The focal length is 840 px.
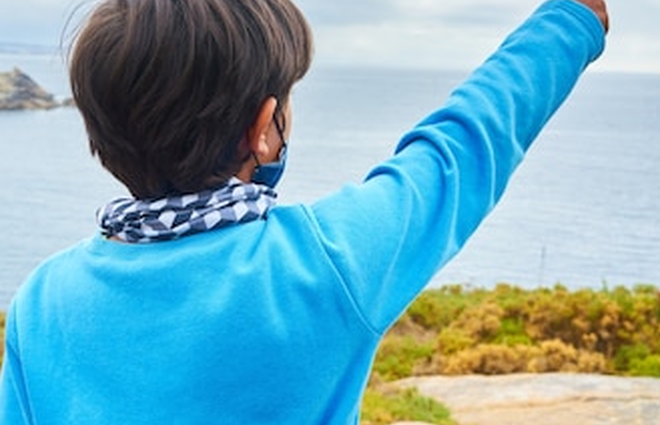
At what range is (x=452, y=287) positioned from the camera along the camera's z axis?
62.1 ft

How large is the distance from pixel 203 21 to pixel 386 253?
17.6 inches

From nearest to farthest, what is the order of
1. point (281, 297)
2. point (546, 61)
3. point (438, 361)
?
point (281, 297) < point (546, 61) < point (438, 361)

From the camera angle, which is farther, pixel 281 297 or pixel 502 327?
pixel 502 327

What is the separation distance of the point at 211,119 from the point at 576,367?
9.18 metres

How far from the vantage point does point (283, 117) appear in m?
1.42

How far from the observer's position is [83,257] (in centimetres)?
134

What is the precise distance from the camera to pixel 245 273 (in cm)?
120

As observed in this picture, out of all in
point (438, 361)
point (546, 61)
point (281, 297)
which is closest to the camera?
point (281, 297)

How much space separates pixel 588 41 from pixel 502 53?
164 mm

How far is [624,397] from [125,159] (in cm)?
696

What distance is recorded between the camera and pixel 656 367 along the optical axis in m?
9.36

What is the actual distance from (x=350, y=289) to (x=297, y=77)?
1.27ft

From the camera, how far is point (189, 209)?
129 centimetres

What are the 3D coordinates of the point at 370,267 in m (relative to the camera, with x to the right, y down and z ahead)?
(0.06, 0.08, 1.25)

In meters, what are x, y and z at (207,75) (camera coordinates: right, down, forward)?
(-0.19, -0.21, 1.27)

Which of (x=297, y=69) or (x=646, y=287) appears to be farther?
(x=646, y=287)

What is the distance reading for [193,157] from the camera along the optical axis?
1.32m

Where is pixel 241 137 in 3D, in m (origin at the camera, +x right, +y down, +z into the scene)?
(-0.14, -0.12, 1.36)

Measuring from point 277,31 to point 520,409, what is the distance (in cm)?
670

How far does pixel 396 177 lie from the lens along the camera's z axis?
1345 mm

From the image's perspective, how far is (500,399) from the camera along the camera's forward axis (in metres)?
7.86
